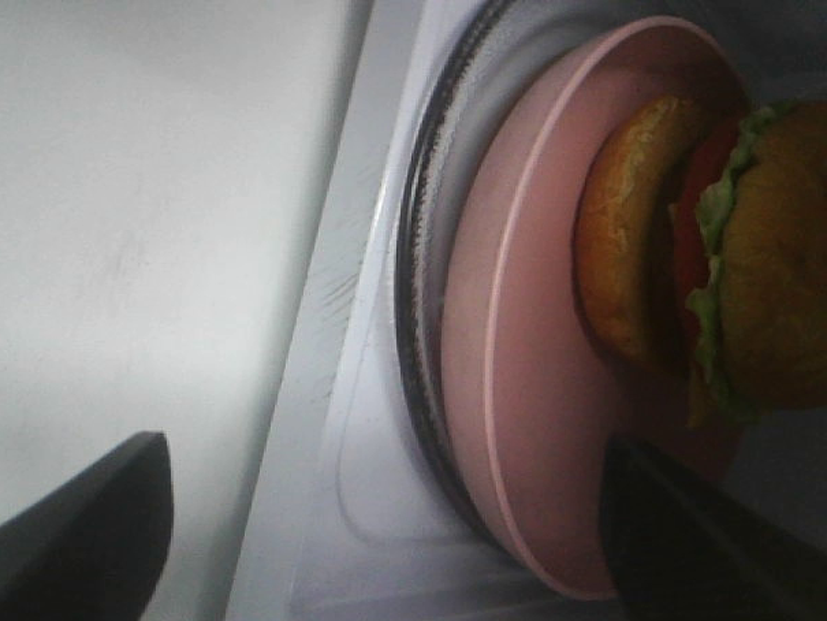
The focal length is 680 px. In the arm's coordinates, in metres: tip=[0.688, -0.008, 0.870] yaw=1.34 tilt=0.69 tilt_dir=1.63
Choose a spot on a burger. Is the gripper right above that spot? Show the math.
Burger: pixel (759, 260)
Spot straight below the gripper: (149, 349)
Offset right in the picture ~ 0.161 m
Offset up in the picture ~ 0.027 m
Picture right, in the arm's axes = (cos(yaw), sin(yaw)) = (cos(1.34), sin(1.34)) = (0.229, 0.973)
Picture up, in the arm's axes = (-sin(yaw), cos(yaw)) = (-0.973, 0.229)
Move = offset right * picture right + offset up * picture up = 0.161 * (0.229, 0.973) + 0.027 * (-0.973, 0.229) = (0.011, 0.163) m
New position = tip + move = (0.688, -0.008) + (0.011, 0.163) = (0.699, 0.155) m
Distance to move = sqrt(0.011**2 + 0.163**2) = 0.163 m
Lined up (within 0.02 m)? 0.163 >= 0.02, so no
